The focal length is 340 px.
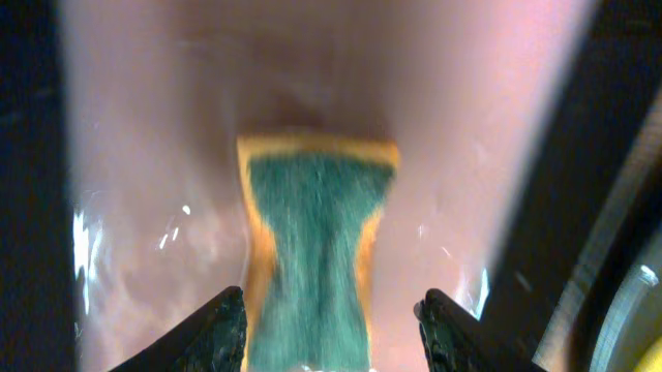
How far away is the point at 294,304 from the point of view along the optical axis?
4.67 inches

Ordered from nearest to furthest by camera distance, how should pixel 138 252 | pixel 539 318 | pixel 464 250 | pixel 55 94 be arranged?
pixel 55 94 < pixel 138 252 < pixel 464 250 < pixel 539 318

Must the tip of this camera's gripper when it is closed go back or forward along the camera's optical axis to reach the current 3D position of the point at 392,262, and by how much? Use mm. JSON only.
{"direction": "forward", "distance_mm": 41}

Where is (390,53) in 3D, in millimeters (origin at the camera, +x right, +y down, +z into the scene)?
(18, -43, 107)

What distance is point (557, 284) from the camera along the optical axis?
0.154m

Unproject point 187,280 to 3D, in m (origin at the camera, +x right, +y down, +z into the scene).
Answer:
(-0.055, 0.035, 0.125)

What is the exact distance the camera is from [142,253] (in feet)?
0.390

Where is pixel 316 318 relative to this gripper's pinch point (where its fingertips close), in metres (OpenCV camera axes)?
(-0.005, 0.014, 0.026)

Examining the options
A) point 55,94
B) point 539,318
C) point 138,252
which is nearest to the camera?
point 55,94

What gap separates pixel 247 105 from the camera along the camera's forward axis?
107 mm

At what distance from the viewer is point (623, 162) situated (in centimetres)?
13.7

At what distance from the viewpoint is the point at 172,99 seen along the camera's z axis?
0.337 feet

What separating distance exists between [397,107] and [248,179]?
55 mm

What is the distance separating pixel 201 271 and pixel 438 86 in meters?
0.108

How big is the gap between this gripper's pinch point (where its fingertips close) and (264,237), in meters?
0.033

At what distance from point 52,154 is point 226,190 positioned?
0.173ft

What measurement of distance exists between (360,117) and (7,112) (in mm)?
105

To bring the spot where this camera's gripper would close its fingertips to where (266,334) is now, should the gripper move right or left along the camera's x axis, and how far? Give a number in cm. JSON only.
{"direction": "left", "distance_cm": 2.4}

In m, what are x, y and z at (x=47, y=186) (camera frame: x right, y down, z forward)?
(-0.091, 0.000, 0.105)

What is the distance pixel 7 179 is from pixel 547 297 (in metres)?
0.215

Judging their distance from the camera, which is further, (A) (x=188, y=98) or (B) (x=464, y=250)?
(B) (x=464, y=250)

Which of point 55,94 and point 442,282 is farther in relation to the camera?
point 442,282

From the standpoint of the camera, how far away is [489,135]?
12.3cm

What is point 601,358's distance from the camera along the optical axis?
0.178 m

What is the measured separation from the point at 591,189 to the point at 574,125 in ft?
0.102

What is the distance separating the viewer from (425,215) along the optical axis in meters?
0.131
